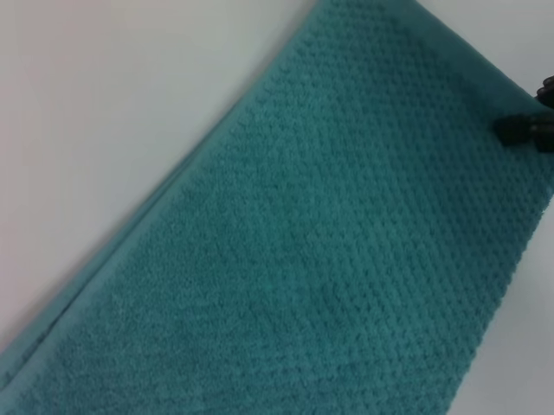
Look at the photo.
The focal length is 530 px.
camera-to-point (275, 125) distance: 26.5 cm
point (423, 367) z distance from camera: 27.0 cm
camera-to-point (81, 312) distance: 23.5 cm
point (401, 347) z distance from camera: 26.8 cm
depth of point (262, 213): 25.9 cm
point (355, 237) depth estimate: 26.8 cm
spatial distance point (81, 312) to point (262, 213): 9.3 cm
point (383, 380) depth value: 26.5 cm
